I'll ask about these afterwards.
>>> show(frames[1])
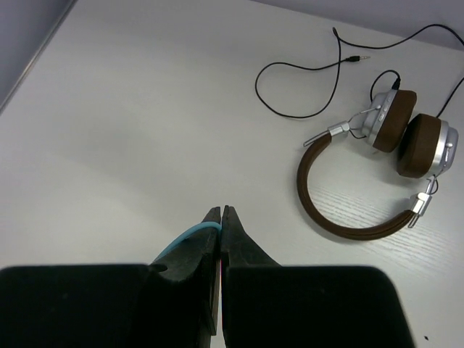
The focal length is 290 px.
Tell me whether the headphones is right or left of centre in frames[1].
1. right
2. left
1.
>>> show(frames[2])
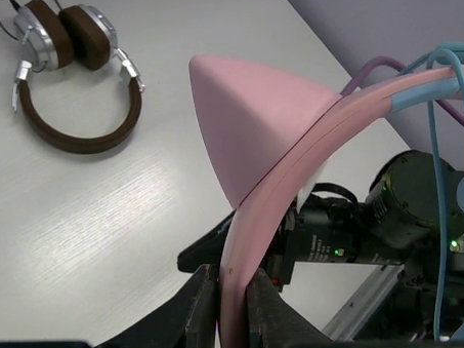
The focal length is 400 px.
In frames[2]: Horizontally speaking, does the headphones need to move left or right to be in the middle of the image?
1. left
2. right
2.
